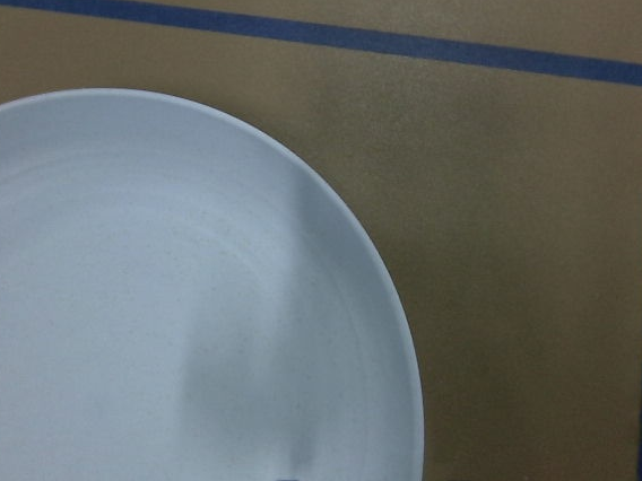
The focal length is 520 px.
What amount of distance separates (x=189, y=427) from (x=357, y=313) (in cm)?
7.4

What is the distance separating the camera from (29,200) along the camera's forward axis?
20.3 centimetres

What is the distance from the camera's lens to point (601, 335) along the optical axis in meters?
0.19

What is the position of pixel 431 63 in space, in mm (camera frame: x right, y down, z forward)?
(46, -75, 218)

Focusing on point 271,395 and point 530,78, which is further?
point 530,78

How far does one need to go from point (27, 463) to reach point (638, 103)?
27.2 cm

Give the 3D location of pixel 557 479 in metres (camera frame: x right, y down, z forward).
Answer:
(0.083, 0.084, 0.185)

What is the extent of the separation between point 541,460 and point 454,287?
6.7 cm

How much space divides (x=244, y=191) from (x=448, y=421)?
0.11 metres

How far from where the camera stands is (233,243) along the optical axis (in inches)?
7.80

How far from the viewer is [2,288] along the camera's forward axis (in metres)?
0.20

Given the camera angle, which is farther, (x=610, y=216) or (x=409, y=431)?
(x=610, y=216)

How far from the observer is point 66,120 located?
195 millimetres

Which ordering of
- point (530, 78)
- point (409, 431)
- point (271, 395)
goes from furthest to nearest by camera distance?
point (530, 78)
point (271, 395)
point (409, 431)

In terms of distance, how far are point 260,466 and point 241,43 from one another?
0.17 meters

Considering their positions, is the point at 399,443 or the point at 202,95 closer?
the point at 399,443

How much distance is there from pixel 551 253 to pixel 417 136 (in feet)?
0.23

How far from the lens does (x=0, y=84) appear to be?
0.745ft

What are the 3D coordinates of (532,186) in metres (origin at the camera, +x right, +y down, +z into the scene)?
(0.084, -0.021, 0.205)

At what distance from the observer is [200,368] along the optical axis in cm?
19.4

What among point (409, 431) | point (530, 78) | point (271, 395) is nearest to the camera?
point (409, 431)

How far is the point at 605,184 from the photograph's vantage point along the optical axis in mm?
204

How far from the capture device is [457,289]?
7.86 inches
